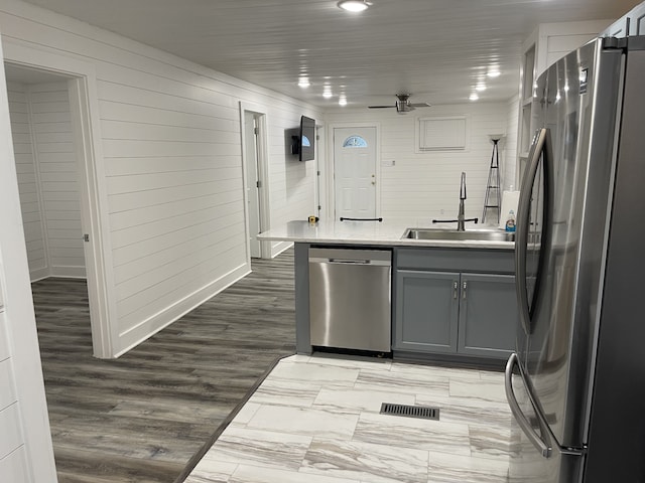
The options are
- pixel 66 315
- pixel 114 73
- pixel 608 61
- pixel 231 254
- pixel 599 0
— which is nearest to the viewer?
pixel 608 61

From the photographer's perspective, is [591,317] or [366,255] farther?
[366,255]

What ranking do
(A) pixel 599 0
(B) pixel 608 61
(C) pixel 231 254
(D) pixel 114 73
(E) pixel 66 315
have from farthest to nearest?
(C) pixel 231 254 > (E) pixel 66 315 > (D) pixel 114 73 > (A) pixel 599 0 > (B) pixel 608 61

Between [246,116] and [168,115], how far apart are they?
230 cm

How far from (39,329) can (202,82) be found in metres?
2.80

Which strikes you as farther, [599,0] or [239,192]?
[239,192]

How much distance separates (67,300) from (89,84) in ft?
9.05

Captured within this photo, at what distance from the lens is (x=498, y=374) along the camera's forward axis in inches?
131

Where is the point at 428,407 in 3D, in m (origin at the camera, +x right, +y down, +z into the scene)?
(0.63, 0.99, 2.89)

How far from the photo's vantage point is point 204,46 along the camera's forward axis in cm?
405

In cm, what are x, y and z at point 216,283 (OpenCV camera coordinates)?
(-118, 46, 538)

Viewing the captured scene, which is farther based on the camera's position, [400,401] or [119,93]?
[119,93]

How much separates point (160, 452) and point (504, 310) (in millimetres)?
2251

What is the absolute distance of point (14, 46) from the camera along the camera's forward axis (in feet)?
9.23

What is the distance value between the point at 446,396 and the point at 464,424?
0.32 meters

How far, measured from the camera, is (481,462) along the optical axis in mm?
2354

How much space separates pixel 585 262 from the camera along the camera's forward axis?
4.19ft

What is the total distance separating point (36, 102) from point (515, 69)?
5.54m

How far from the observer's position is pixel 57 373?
3.42m

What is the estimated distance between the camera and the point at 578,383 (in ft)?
4.36

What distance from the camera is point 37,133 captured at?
5.88 m

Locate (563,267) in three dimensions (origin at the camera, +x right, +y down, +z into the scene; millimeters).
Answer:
(673, 72, 1355)

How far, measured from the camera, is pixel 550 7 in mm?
3006
